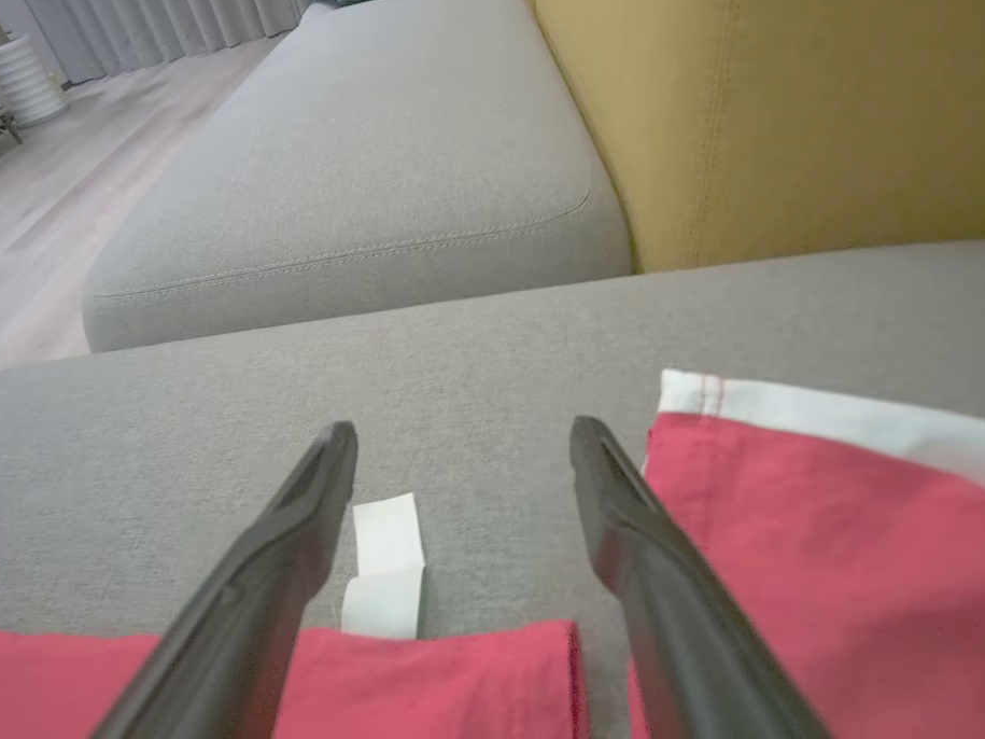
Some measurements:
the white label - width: 2.6 centimetres
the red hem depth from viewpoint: 16.7 centimetres
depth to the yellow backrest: 31.3 centimetres
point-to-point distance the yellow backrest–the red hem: 39.7 centimetres
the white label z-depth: 19.7 centimetres
